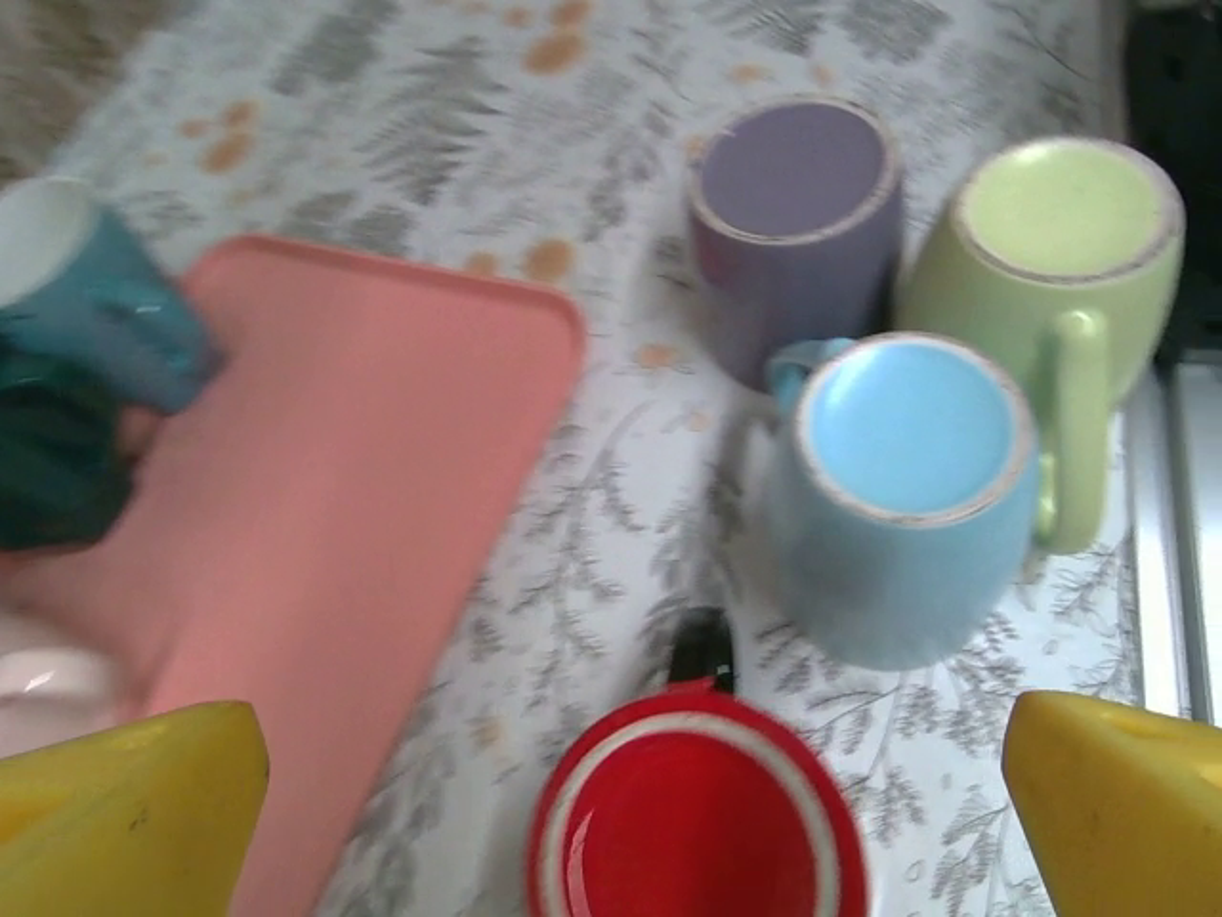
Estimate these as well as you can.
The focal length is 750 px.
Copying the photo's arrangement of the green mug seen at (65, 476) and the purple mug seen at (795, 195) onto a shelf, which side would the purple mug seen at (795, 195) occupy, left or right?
right
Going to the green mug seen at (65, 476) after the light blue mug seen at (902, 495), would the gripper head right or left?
left
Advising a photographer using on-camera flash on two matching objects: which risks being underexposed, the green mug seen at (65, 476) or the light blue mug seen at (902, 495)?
the green mug
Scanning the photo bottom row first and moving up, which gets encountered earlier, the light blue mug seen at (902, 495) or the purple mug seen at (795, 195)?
the light blue mug
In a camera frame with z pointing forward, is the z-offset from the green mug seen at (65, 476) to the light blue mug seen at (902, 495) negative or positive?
negative
